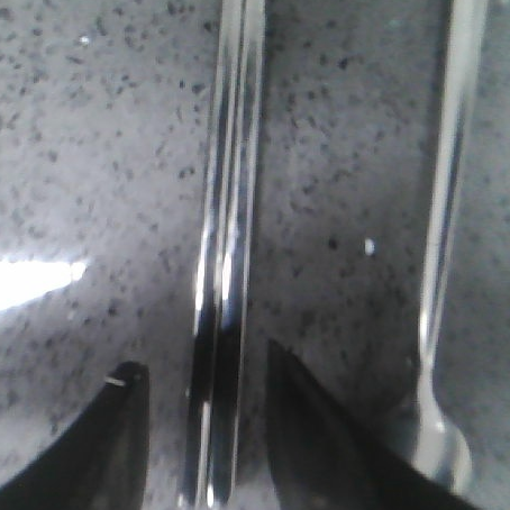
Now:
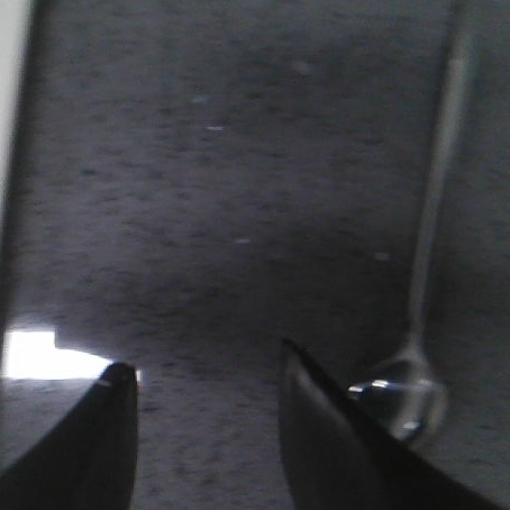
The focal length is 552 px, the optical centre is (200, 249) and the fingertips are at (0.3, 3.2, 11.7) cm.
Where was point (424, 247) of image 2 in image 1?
[437, 231]
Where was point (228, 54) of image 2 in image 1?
out of view
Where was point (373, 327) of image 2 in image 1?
[361, 355]
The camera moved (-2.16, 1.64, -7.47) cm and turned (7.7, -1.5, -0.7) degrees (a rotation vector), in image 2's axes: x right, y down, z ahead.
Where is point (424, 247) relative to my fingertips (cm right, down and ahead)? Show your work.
Same point in image 1: (437, 231)
Lens distortion: small
Corrected for the turn = (437, 231) rotated by (-7.7, 1.5, 0.7) degrees = (455, 309)
Shift in y = 309 - 247 = 62 px
Pixels from centre = 309 - 249 = 60 px
Depth = (focal length * move down - pixels from centre * move ahead) / shift = (552 * 1.64 - 60 * (-7.47)) / 62 = (905.28 - (-448.2)) / 62 = 1353.48 / 62 = 21.8 cm
Right of the camera = (x - centre x) * depth / focal length = (424 - 200) * 21.8 / 552 = 8.8 cm
Down from the camera = (y - centre y) * depth / focal length = (247 - 249) * 21.8 / 552 = -0.1 cm
Offset = (right, down, depth) - fingertips = (8.8, -0.1, 21.8) - (0.3, 3.2, 11.7) = (8.5, -3.3, 10.1) cm
Between the fingers? no
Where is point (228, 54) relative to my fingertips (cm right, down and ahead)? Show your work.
Same point in image 1: out of view, so can't triangulate
Estimated depth ≈ 20.4 cm
Right of the camera = (x - centre x) * depth / focal length = (228 - 200) * 20.4 / 552 = 1.0 cm
Down from the camera = (y - centre y) * depth / focal length = (54 - 249) * 20.4 / 552 = -7.2 cm
Offset = (right, down, depth) - fingertips = (1.0, -7.2, 20.4) - (0.3, 3.2, 11.7) = (0.7, -10.4, 8.7) cm
Between the fingers? no
